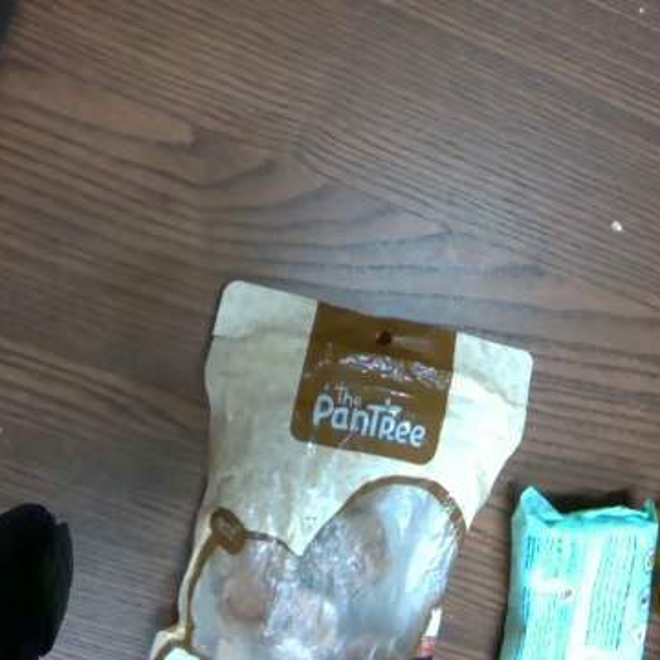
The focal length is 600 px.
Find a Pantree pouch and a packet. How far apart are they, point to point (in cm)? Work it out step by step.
Pantree pouch: pixel (369, 406), depth: about 27.0 cm
Packet: pixel (585, 552), depth: about 28.9 cm
Offset across the image: about 13.0 cm
Depth offset = 28.9 - 27.0 = 1.9 cm
Straight-line distance = sqrt(offset across the image^2 + depth offset^2) = sqrt(13.0^2 + 1.9^2) = 13.1 cm
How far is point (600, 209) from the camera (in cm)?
30.9
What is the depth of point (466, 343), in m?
0.291
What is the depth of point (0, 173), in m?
0.271
